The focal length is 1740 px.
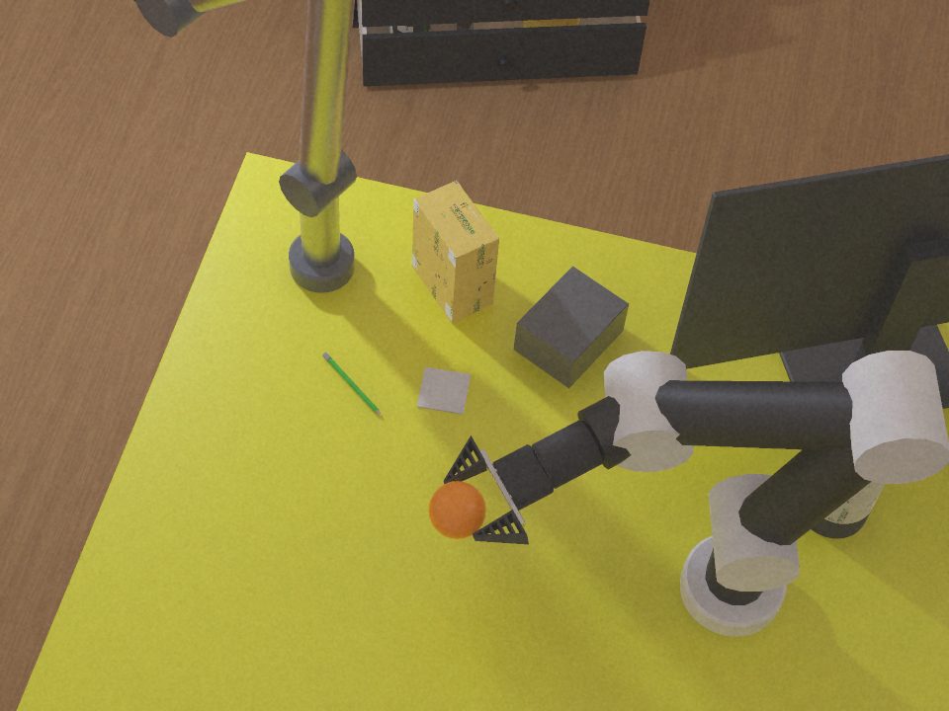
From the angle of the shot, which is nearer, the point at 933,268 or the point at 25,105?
the point at 933,268

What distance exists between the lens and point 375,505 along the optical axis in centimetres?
212.8

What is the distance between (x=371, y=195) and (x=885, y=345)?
0.721 metres

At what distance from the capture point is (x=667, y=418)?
1876 mm

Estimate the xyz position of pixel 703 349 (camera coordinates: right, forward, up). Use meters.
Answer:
(0.281, 2.130, 0.008)

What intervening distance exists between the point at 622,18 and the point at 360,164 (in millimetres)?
635

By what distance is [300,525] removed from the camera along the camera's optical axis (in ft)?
6.917

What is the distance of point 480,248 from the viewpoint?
85.31 inches

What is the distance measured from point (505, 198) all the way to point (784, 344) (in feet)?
3.826

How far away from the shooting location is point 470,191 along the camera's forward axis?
3257 mm

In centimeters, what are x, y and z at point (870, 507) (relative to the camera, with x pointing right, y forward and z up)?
(47.5, 208.4, -18.2)

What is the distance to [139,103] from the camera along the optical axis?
131.26 inches

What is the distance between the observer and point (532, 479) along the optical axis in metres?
1.896

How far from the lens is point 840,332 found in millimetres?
2175

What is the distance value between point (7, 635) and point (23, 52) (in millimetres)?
1231

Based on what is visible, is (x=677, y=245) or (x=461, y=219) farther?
(x=677, y=245)

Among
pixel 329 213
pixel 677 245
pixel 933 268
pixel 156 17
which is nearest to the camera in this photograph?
pixel 156 17
